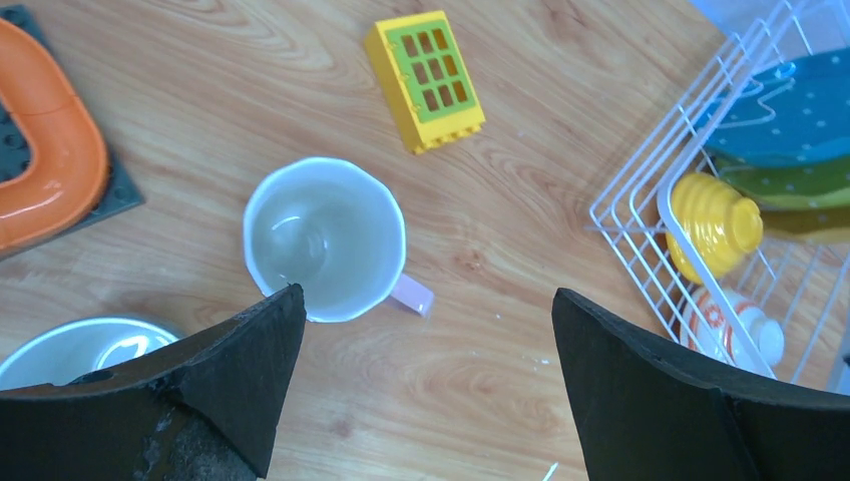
**If a laser pointer held at the pinkish cup put its dot on the orange gadget, in which direction across the image was it shining, right or left?
[a] left
[b] right**
a

**In a horizontally mirrored copy of this shot, the orange gadget sits on which side of the pinkish cup, right or left?
[a] right
[b] left**
a

